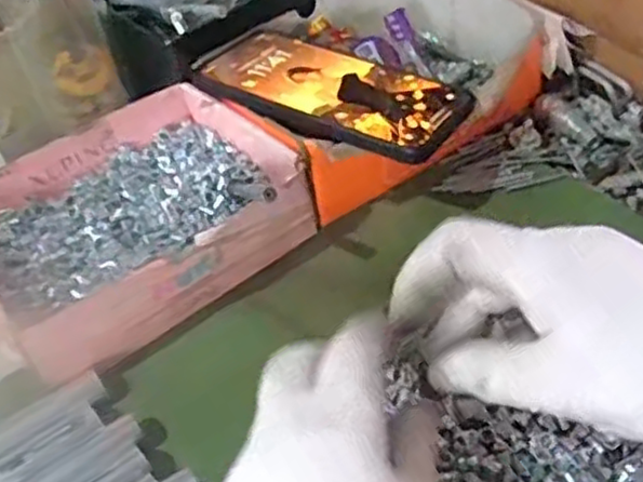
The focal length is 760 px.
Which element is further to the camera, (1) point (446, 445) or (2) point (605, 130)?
(2) point (605, 130)

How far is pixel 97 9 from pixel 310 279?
0.705 feet

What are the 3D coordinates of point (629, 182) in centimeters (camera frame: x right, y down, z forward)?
(18.9, -3.6, 46.1)

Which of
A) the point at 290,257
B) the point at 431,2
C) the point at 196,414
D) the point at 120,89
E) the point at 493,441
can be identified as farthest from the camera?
the point at 431,2

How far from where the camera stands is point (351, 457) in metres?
0.234

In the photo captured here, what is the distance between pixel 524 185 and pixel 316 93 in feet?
0.452

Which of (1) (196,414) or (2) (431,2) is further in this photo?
(2) (431,2)

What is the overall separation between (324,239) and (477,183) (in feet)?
0.333

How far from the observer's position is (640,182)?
457mm

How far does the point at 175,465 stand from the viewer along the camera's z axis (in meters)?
0.366

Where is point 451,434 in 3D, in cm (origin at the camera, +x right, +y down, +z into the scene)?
(6.0, 8.9, 34.8)

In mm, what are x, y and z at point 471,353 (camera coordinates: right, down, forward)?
(55, 42, 279)

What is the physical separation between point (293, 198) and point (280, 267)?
0.047m

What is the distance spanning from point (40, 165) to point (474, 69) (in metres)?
0.297

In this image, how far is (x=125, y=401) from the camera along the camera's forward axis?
384mm

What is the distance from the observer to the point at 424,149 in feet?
1.352

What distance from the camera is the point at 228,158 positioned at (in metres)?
0.470

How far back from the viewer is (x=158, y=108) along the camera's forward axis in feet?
1.644

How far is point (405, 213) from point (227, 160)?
0.114m

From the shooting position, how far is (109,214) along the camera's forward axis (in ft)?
1.509

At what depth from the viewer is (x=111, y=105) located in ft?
1.676

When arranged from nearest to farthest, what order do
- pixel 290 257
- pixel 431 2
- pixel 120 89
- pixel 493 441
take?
1. pixel 493 441
2. pixel 290 257
3. pixel 120 89
4. pixel 431 2
